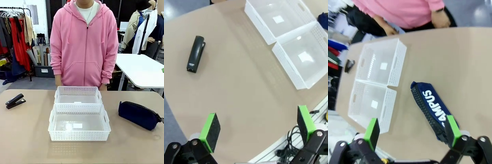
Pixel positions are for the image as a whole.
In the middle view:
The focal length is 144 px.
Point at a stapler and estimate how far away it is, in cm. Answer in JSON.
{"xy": [195, 53], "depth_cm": 43.7}
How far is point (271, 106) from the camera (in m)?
0.502
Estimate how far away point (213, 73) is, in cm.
48.5
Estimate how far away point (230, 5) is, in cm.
59.4
